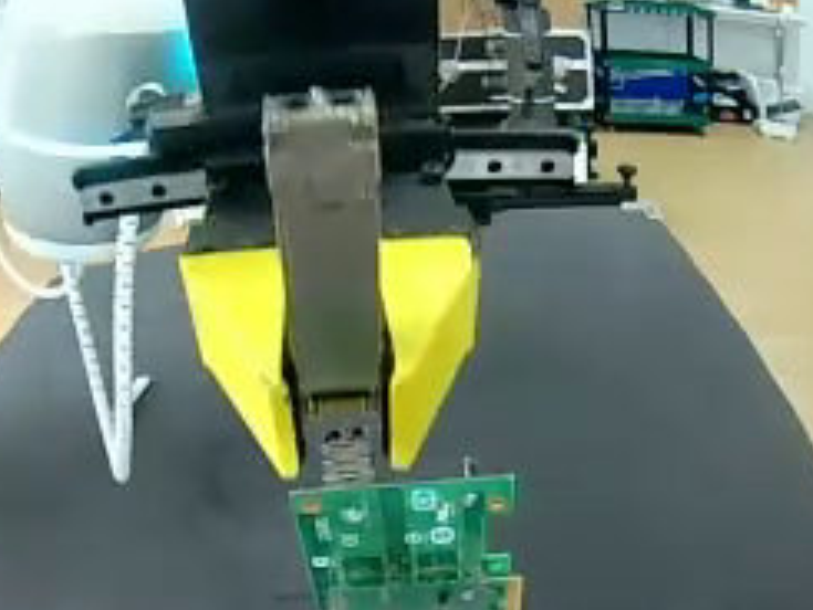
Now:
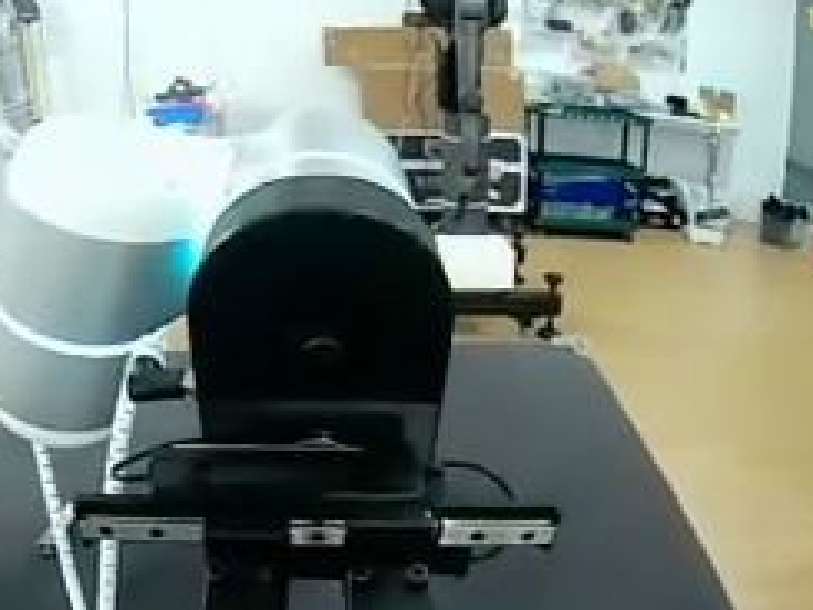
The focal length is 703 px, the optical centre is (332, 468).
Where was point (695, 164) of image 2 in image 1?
[762, 57]
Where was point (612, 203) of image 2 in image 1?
[681, 98]
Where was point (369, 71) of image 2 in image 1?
out of view
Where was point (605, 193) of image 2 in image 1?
[674, 88]
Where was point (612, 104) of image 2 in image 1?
out of view
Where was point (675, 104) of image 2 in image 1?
out of view
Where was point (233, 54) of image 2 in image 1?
out of view
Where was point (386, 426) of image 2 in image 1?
moved
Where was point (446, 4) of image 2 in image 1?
out of view
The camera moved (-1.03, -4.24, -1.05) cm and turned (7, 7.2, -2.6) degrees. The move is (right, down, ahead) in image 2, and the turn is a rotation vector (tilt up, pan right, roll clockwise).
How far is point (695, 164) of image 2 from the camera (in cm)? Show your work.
Match in image 1: (762, 57)
Lens distortion: too large to triangulate
Depth by eye: about 355.3 cm
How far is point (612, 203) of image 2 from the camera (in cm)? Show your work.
Match in image 1: (681, 98)
Lens distortion: too large to triangulate
Depth by eye: about 340.9 cm
